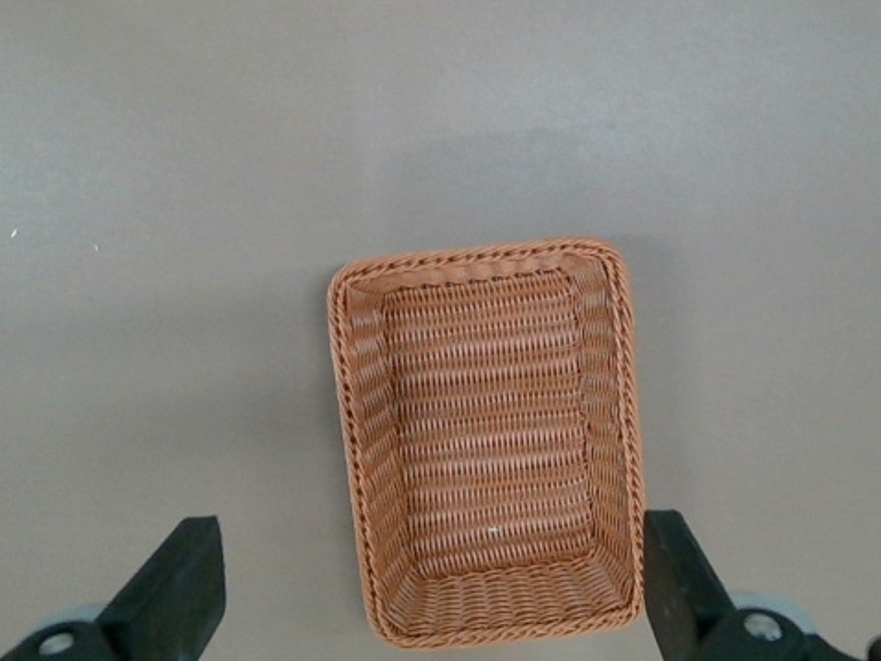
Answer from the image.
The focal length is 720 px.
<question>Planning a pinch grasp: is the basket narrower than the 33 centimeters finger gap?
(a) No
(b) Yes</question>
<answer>(b)</answer>
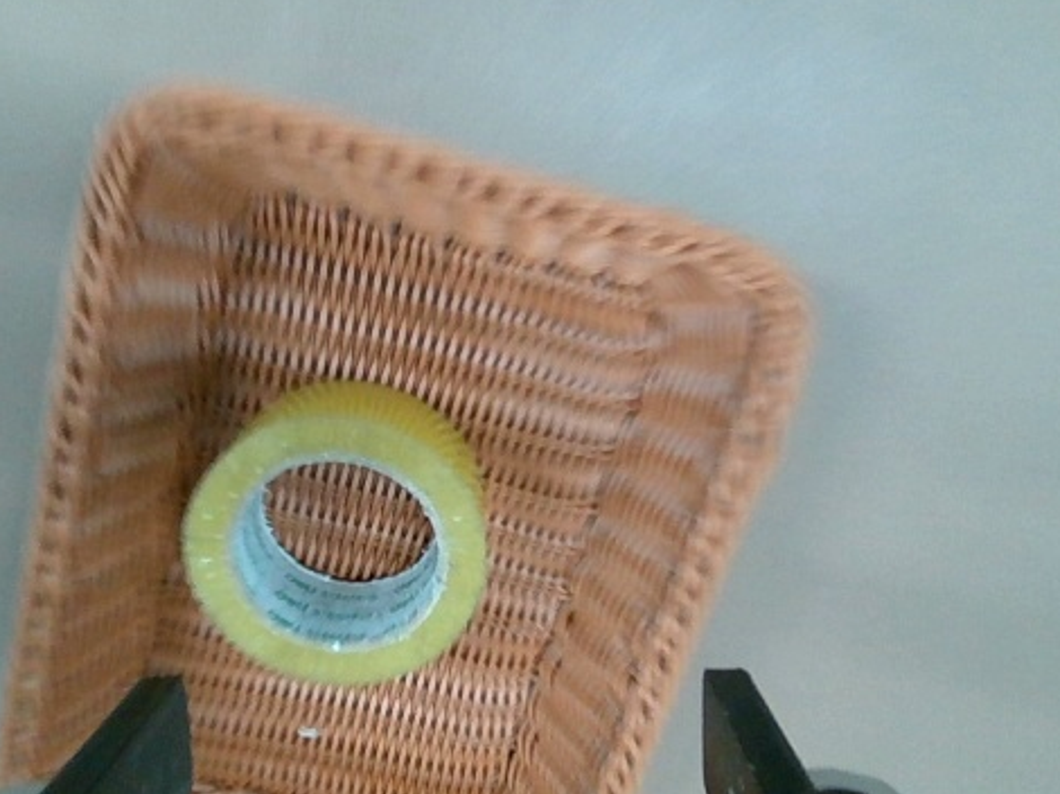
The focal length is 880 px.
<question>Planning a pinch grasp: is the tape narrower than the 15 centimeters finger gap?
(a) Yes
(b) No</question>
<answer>(a)</answer>
